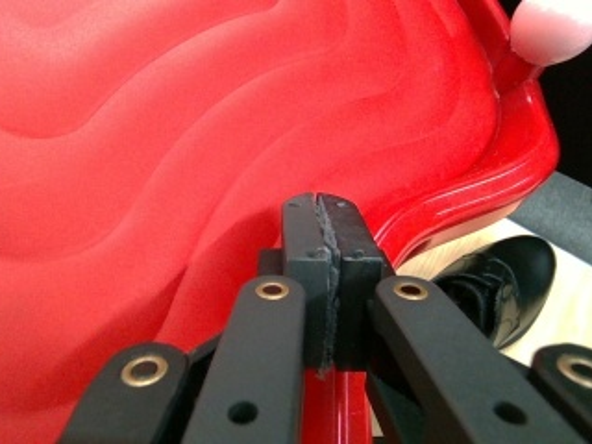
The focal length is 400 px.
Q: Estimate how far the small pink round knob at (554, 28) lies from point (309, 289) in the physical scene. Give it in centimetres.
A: 14.1 cm.
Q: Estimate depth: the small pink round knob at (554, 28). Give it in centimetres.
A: 15.0 cm.
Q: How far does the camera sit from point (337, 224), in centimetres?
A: 9.6 cm.
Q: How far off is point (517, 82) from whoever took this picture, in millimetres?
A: 173 mm.
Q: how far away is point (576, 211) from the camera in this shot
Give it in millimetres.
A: 1462 mm.
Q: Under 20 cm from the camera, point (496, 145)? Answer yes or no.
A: Yes.
